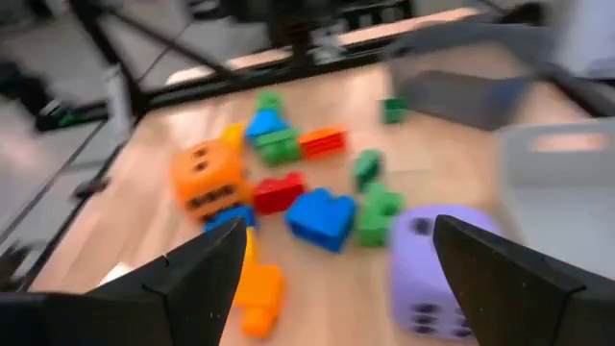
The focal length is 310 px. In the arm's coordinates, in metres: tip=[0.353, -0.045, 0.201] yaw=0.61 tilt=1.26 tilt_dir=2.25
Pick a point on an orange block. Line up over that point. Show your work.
Orange block: at (321, 142)
Going straight down, the gripper lands: below the picture
Offset right in the picture ~ -0.025 m
Offset up in the picture ~ 0.289 m
Picture right, in the arm's axes = (cos(yaw), sin(yaw)) = (cos(0.61), sin(0.61)) = (0.820, 0.573)
Picture up, in the arm's axes = (-sin(yaw), cos(yaw)) = (-0.573, 0.820)
Move = offset right * picture right + offset up * picture up = -0.025 * (0.820, 0.573) + 0.289 * (-0.573, 0.820) = (-0.186, 0.223) m
New position = tip + move = (0.353, -0.045) + (-0.186, 0.223) = (0.167, 0.178) m
Distance to move = sqrt((-0.186)**2 + 0.223**2) = 0.290 m
Lined up already (within 0.02 m)? 0.290 >= 0.02, so no
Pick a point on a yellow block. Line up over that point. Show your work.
Yellow block: at (235, 130)
Going straight down, the gripper lands: below the picture
Offset right in the picture ~ -0.162 m
Offset up in the picture ~ 0.362 m
Picture right, in the arm's axes = (cos(yaw), sin(yaw)) = (cos(0.61), sin(0.61)) = (0.820, 0.573)
Picture up, in the arm's axes = (-sin(yaw), cos(yaw)) = (-0.573, 0.820)
Move = offset right * picture right + offset up * picture up = -0.162 * (0.820, 0.573) + 0.362 * (-0.573, 0.820) = (-0.340, 0.204) m
New position = tip + move = (0.353, -0.045) + (-0.340, 0.204) = (0.013, 0.159) m
Distance to move = sqrt((-0.340)**2 + 0.204**2) = 0.397 m
Lined up already (within 0.02 m)? 0.397 >= 0.02, so no
